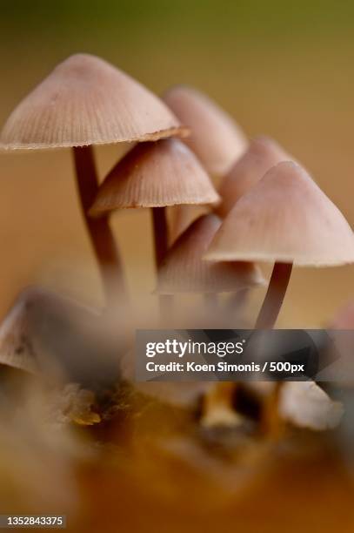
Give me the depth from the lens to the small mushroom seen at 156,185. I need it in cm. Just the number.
13.7
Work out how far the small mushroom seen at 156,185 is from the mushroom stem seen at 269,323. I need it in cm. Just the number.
2.6
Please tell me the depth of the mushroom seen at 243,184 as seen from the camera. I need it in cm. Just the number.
15.0
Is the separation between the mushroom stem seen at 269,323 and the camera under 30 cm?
yes
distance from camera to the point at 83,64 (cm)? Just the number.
14.1
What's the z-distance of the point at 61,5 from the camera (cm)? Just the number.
16.6
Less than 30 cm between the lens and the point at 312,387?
yes
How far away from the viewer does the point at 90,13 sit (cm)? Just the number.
16.8
